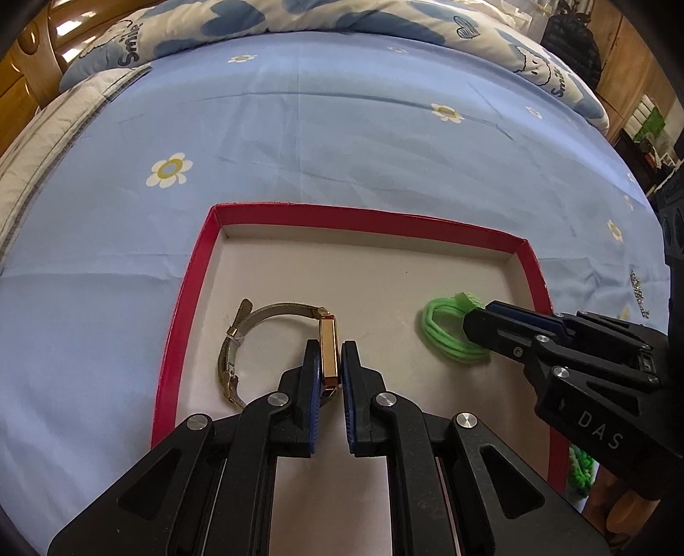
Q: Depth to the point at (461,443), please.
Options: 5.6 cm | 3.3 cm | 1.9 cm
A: 5.6 cm
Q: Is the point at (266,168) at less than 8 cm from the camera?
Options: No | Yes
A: No
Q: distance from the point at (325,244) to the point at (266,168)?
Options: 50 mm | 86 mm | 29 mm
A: 86 mm
